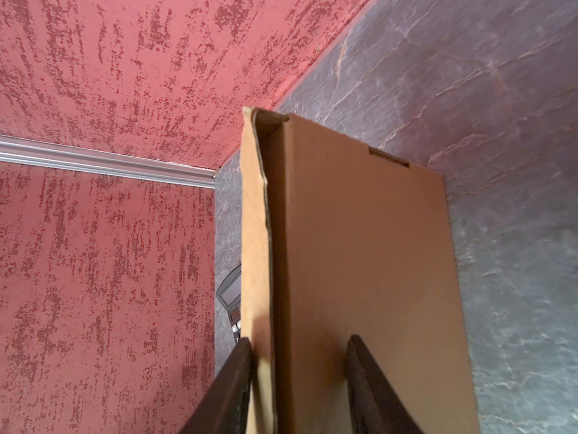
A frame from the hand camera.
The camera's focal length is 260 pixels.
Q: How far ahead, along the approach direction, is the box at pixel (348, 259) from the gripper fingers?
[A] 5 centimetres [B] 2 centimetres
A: B
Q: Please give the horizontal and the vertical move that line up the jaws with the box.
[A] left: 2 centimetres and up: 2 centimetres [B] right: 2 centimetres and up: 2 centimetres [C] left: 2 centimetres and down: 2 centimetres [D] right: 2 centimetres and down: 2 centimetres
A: B
